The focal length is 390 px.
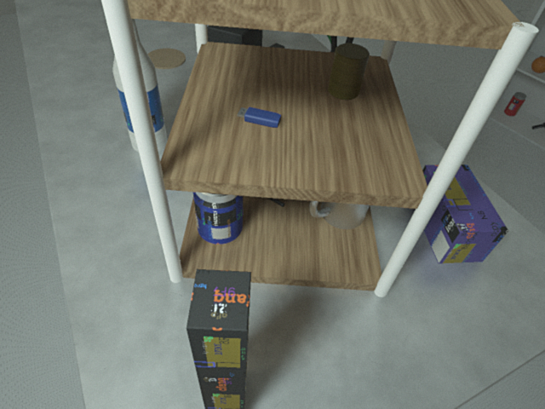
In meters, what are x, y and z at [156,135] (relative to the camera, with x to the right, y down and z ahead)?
(-0.191, -0.114, 0.635)

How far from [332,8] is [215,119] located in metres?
0.21

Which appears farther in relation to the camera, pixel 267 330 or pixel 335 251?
pixel 335 251

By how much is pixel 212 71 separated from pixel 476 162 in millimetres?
1843

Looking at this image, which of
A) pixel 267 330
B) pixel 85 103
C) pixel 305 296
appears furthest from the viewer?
pixel 85 103

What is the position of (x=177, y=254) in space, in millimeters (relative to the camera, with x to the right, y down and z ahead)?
(-112, 59, 458)

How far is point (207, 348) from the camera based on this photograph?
0.26 m

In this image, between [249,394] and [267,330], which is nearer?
[249,394]

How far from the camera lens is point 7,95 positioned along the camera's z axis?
2084mm

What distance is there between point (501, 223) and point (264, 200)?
0.32 metres

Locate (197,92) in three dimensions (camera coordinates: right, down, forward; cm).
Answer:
(-9.1, -13.5, 46.7)

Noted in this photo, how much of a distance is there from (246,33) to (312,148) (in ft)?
1.45

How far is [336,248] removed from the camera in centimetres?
52.9

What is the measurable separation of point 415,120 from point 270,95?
6.298ft

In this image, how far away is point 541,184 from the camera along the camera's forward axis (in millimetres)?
1889

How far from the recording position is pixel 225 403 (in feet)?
1.17

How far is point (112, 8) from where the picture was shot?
245 millimetres

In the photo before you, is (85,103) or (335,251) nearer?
(335,251)

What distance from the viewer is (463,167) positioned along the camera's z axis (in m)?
0.57

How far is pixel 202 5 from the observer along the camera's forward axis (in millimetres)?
249

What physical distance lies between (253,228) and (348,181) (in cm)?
19.8

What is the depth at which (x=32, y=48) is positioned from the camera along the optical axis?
0.86m

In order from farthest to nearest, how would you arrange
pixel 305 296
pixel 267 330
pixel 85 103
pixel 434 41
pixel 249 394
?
1. pixel 85 103
2. pixel 305 296
3. pixel 267 330
4. pixel 249 394
5. pixel 434 41
